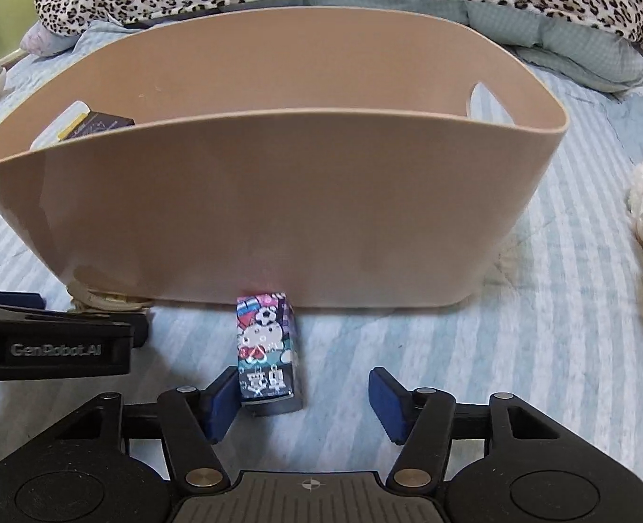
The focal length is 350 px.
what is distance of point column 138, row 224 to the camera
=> 12.8 centimetres
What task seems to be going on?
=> The gripper seems to be picking up a small cartoon-covered box, probably to put it in the bin.
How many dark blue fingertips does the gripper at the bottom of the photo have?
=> Two
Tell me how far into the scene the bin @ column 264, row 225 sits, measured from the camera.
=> 12.9 centimetres
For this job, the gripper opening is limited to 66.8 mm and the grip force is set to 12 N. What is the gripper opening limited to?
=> 66.8 mm
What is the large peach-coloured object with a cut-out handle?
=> A plastic storage bin
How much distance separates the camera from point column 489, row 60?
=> 17.8 centimetres
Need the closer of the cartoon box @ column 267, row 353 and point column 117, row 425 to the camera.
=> Point column 117, row 425
